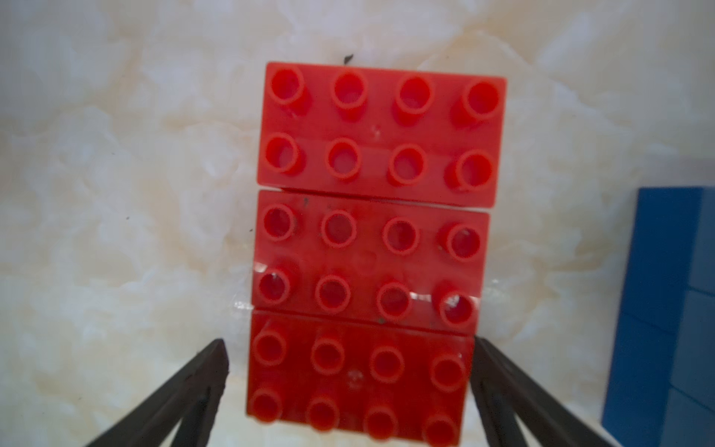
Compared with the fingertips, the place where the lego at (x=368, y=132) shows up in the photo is higher.
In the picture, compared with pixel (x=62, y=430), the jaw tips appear higher.
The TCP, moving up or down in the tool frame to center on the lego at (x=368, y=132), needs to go 3 inches up.
